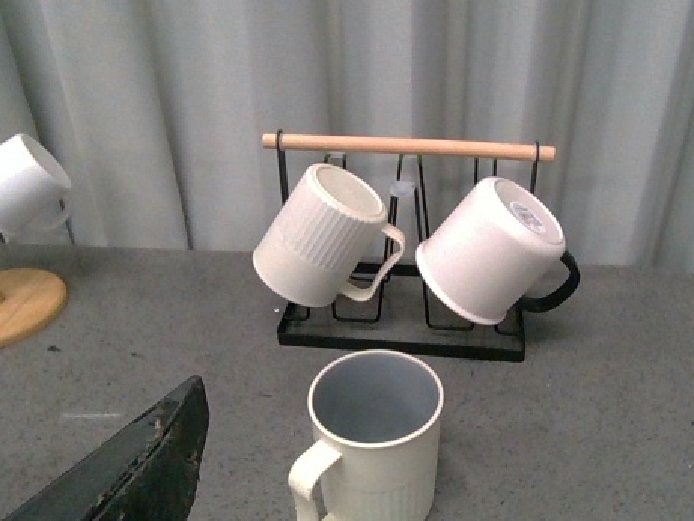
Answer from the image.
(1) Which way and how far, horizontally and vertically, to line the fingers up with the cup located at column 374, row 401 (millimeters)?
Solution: Left 23 millimeters, down 228 millimeters.
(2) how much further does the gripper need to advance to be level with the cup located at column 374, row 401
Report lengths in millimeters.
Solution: 237 millimeters.
